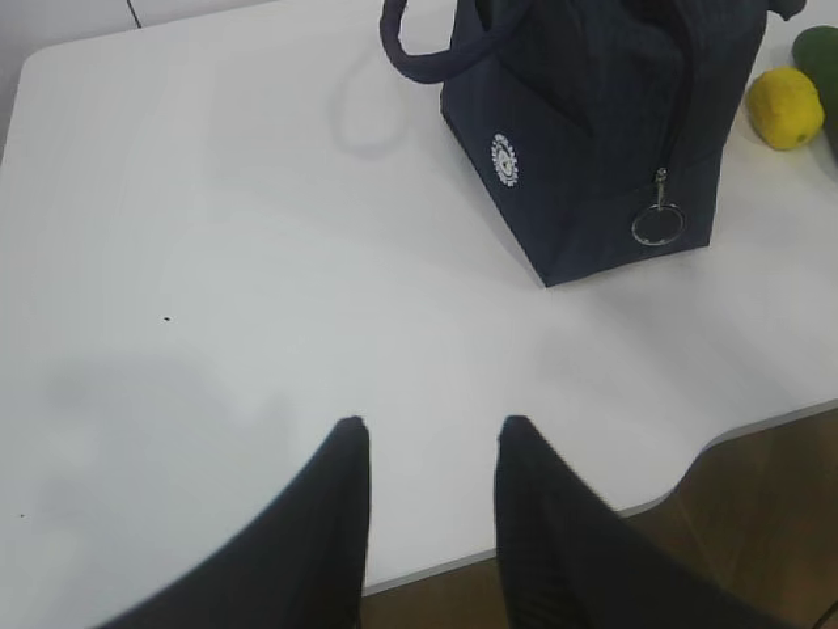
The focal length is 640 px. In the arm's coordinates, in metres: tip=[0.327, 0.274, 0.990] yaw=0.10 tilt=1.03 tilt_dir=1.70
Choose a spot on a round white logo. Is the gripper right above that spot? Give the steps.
Round white logo: at (504, 160)
Going straight down, the gripper lands: below the picture
Gap right in the picture ≈ 0.045 m
Gap up in the picture ≈ 0.286 m
Picture right, in the arm's axes = (cos(yaw), sin(yaw)) = (cos(0.10), sin(0.10)) = (0.995, 0.100)
Picture up, in the arm's axes = (-sin(yaw), cos(yaw)) = (-0.100, 0.995)
Move = gap right · picture right + gap up · picture up = 0.045 · (0.995, 0.100) + 0.286 · (-0.100, 0.995) = (0.016, 0.289) m
Goal = tip + move = (0.327, 0.274) + (0.016, 0.289) = (0.343, 0.563) m
Length of the move = √(0.016² + 0.289²) = 0.289 m
Lined up (within 0.02 m)? 0.289 ≥ 0.02, so no
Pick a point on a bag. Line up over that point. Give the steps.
Bag: at (589, 110)
Going straight down, the gripper lands: below the picture
Gap right in the picture ≈ 0.081 m
Gap up in the picture ≈ 0.233 m
Picture right, in the arm's axes = (cos(yaw), sin(yaw)) = (cos(0.10), sin(0.10)) = (0.995, 0.100)
Picture up, in the arm's axes = (-sin(yaw), cos(yaw)) = (-0.100, 0.995)
Move = gap right · picture right + gap up · picture up = 0.081 · (0.995, 0.100) + 0.233 · (-0.100, 0.995) = (0.057, 0.240) m
Goal = tip + move = (0.327, 0.274) + (0.057, 0.240) = (0.384, 0.514) m
Length of the move = √(0.057² + 0.240²) = 0.247 m
Already lined up (within 0.02 m)? 0.247 ≥ 0.02, so no
